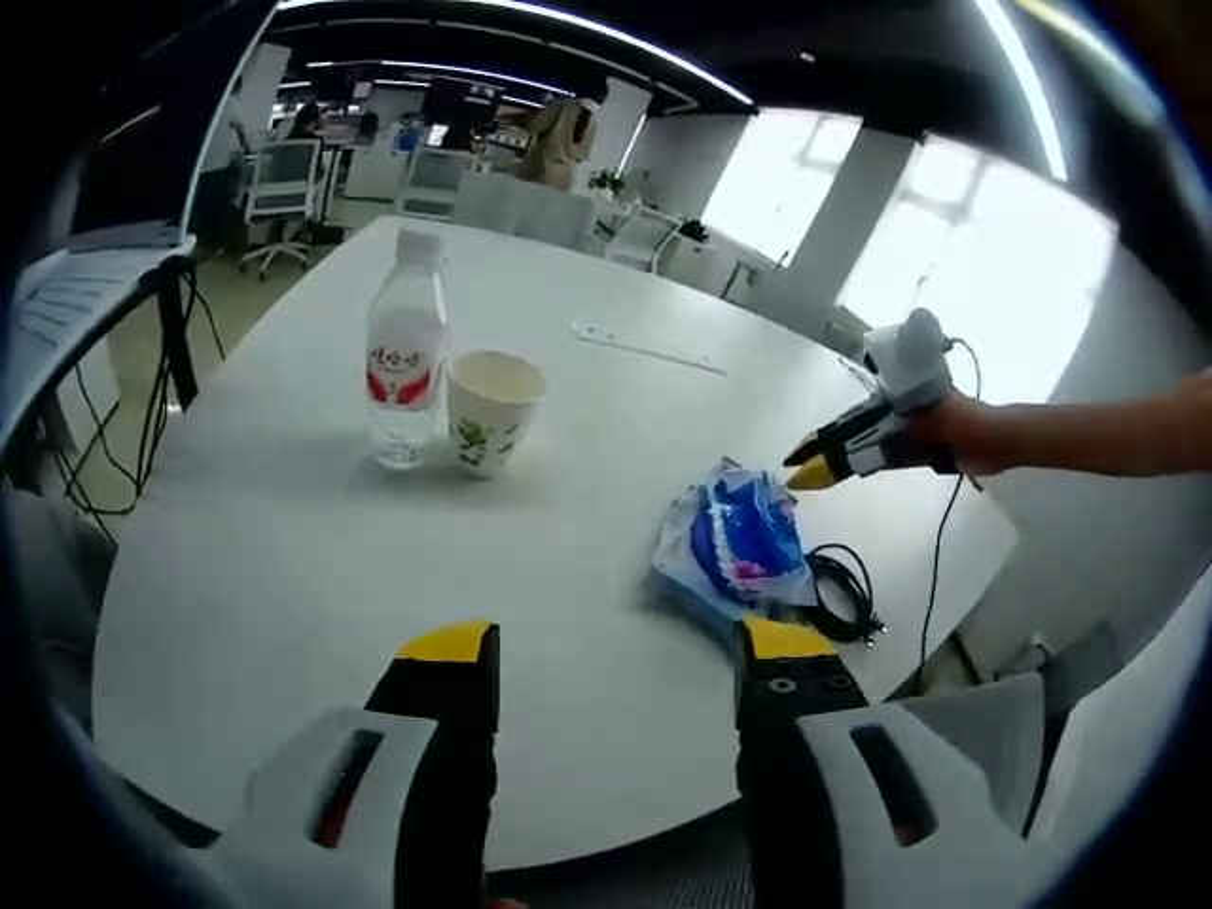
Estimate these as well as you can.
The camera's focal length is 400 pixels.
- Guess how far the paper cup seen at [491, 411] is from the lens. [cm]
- 25.7 centimetres
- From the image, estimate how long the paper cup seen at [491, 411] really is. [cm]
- 9.4 centimetres
